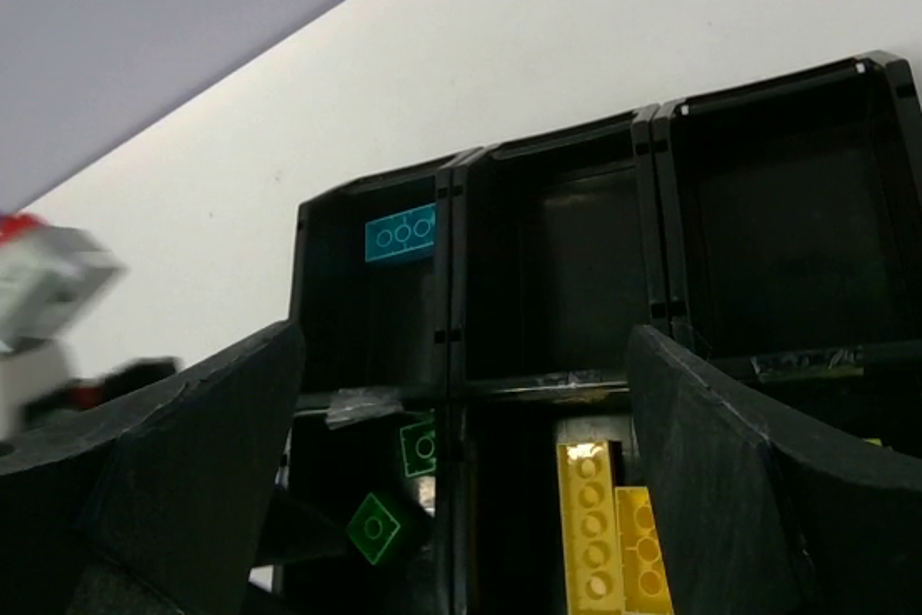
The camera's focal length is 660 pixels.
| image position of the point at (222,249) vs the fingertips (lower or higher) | higher |
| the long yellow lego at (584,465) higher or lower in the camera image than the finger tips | lower |
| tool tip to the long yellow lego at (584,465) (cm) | 26.2 |
